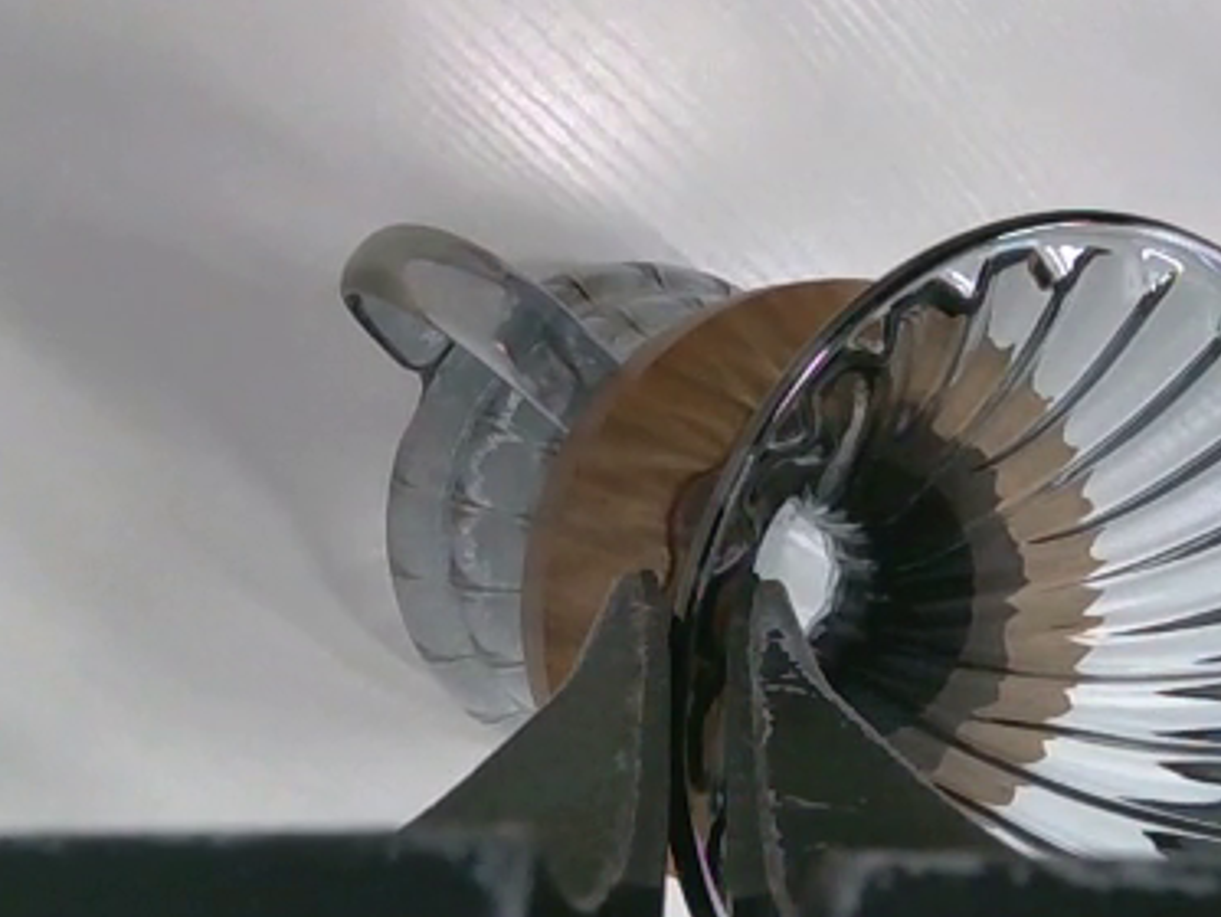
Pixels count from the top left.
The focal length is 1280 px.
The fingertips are 5.7 inches off the work surface.
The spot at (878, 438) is 4.5 inches above the work surface.
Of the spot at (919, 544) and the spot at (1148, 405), the spot at (1148, 405) is higher.
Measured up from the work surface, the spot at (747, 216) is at 0.0 inches.
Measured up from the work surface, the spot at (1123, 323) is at 5.5 inches.
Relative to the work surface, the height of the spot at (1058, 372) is 5.1 inches.
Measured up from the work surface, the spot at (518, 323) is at 2.7 inches.
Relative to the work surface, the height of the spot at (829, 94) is 0.0 inches.
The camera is 11.0 inches above the work surface.
